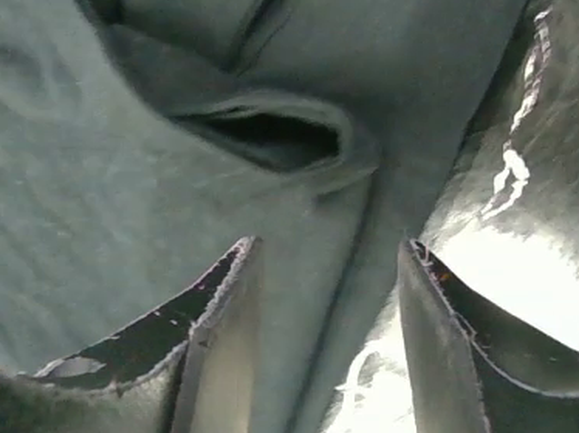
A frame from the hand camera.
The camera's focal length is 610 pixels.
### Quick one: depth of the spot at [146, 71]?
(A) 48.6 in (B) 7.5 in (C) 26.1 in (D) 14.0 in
B

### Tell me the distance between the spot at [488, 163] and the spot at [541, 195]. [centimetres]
1.8 cm.

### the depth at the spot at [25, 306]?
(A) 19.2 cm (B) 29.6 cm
B

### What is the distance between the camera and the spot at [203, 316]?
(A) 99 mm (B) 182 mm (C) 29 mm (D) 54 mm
A

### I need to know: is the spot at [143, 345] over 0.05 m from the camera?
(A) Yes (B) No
A

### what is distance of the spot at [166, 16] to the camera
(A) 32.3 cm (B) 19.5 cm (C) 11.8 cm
B

